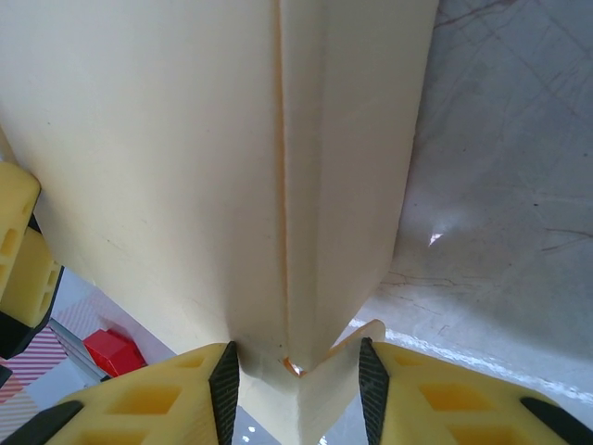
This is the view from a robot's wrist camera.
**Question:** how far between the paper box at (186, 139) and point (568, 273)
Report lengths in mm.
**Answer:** 82

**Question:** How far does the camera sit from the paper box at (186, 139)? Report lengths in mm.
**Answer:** 67

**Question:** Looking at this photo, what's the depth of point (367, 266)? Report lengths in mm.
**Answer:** 88

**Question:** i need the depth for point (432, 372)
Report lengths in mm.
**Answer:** 71

